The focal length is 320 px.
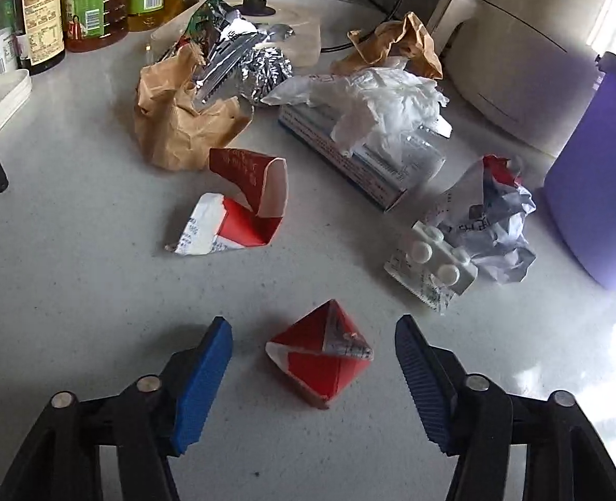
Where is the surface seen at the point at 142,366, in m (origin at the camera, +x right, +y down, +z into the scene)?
(-0.067, 0.047, 0.110)

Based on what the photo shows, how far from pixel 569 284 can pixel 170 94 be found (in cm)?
31.3

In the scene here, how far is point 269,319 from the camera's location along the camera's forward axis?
0.135 m

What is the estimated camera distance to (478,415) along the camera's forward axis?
2.43 inches

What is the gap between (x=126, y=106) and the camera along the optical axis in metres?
0.200

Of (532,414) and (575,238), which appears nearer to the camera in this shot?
(532,414)

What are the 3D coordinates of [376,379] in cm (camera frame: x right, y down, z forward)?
(3.0, 5.6, 12.9)

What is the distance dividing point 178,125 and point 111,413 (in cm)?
14.2

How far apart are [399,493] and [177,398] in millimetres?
99

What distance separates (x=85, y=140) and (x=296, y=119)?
5.92 inches

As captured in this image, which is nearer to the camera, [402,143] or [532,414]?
[532,414]

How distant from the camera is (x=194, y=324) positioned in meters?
0.126

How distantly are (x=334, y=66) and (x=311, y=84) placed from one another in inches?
1.84

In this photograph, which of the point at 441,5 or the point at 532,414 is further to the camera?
the point at 441,5

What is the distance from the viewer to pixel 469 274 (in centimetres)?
14.2

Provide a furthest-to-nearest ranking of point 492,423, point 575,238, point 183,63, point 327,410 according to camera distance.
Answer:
point 575,238
point 183,63
point 327,410
point 492,423

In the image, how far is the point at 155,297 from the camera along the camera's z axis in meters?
0.128

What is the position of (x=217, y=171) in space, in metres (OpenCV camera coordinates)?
(-0.050, -0.043, 0.167)

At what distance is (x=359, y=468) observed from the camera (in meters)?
0.105

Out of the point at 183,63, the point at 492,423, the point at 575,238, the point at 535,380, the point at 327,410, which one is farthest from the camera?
the point at 575,238

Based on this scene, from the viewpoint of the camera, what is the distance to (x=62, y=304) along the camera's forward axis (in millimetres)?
113

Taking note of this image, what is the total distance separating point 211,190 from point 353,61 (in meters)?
0.149

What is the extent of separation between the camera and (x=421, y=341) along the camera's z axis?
0.319ft
